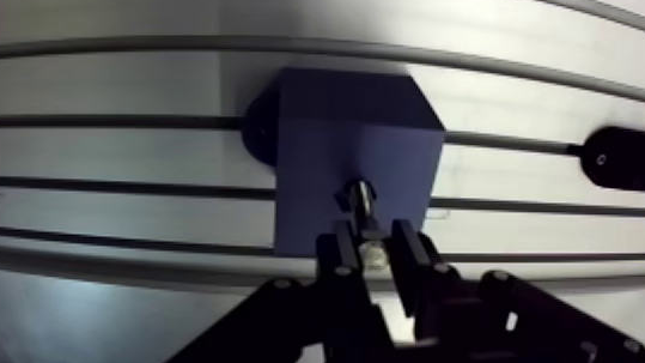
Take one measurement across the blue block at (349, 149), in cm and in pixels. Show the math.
True size ~ 7.9 cm
Edges: (272, 169), (443, 126)
Apparent size = sqrt((443 - 272)**2 + (169 - 126)**2) = 176 px
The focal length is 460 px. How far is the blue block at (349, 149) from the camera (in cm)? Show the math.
Distance = focal length * true size / apparent size = 460 * 7.9 / 176 = 20.6 cm
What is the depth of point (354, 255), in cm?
14.9
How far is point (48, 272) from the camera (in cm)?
33.2
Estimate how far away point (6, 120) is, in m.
0.272
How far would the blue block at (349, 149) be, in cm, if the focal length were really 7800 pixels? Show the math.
Distance = focal length * true size / apparent size = 7800 * 7.9 / 176 = 350.1 cm
